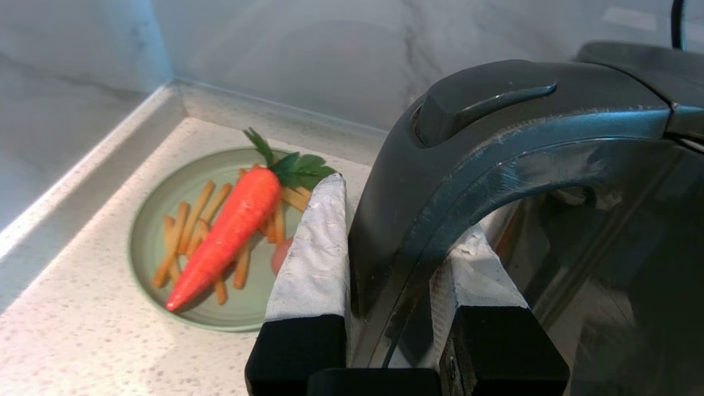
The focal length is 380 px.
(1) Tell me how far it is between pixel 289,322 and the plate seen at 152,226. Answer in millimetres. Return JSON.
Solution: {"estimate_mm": 327}
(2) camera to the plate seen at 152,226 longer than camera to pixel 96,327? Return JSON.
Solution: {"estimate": true}
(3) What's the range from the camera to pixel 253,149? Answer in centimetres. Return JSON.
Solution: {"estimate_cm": 41.0}
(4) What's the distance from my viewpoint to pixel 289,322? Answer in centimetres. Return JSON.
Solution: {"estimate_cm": 8.0}
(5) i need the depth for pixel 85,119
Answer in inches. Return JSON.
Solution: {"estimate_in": 13.9}
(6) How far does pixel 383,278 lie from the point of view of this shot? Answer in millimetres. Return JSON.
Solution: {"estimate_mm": 100}
